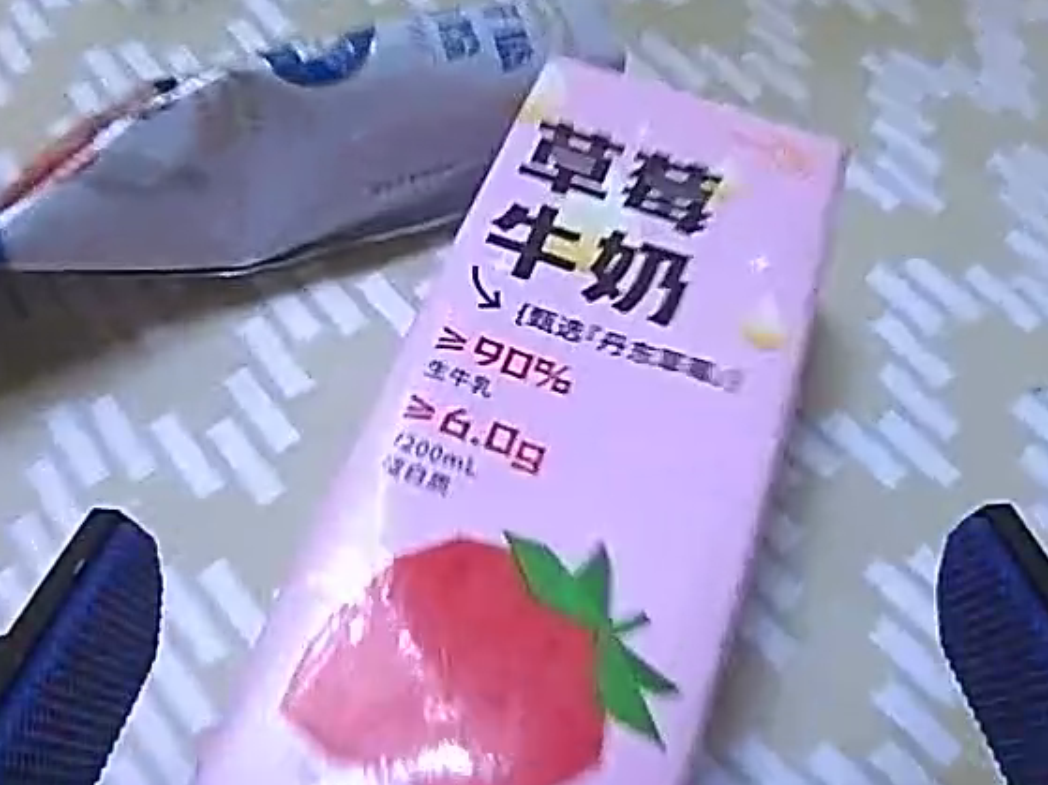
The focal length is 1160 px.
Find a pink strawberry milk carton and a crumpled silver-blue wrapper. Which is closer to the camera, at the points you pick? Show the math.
Pink strawberry milk carton: at (544, 499), depth ≈ 12.8 cm
Crumpled silver-blue wrapper: at (263, 180), depth ≈ 18.0 cm
Comparison: 12.8 < 18.0
Closer to the camera: pink strawberry milk carton
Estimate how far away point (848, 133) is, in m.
0.217
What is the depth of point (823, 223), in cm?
15.6
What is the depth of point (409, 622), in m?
0.118
